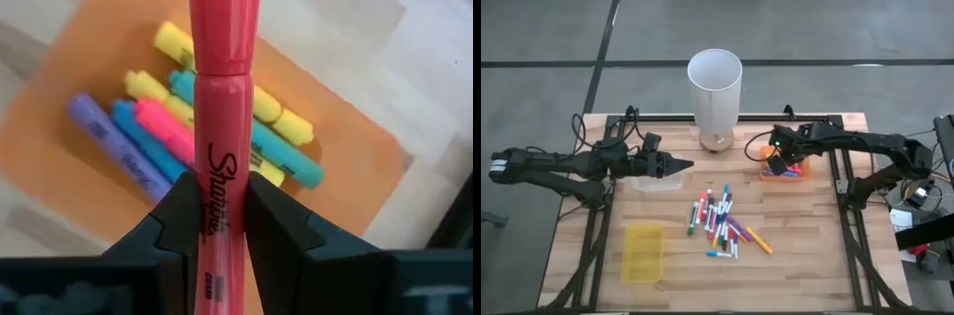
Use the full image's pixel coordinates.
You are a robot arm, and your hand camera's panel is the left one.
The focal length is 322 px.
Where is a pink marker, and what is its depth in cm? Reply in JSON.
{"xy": [220, 88], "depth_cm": 9.1}
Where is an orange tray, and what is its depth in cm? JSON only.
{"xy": [50, 108], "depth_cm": 21.5}
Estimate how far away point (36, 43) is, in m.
0.212
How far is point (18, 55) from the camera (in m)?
0.211
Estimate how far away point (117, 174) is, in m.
0.222
